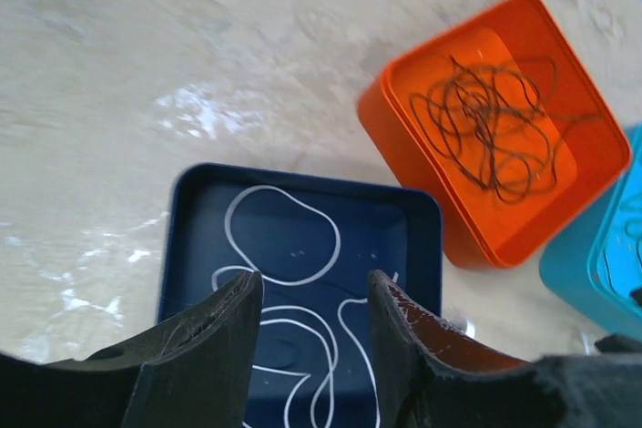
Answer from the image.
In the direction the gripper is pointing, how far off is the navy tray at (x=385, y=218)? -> 138 mm
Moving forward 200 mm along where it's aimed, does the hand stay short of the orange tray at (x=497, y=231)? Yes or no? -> No
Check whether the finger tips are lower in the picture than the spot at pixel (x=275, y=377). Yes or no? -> No
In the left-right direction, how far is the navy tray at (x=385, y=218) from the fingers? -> Right 51 mm
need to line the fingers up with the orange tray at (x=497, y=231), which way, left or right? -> Right
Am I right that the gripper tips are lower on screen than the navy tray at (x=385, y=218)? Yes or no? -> Yes
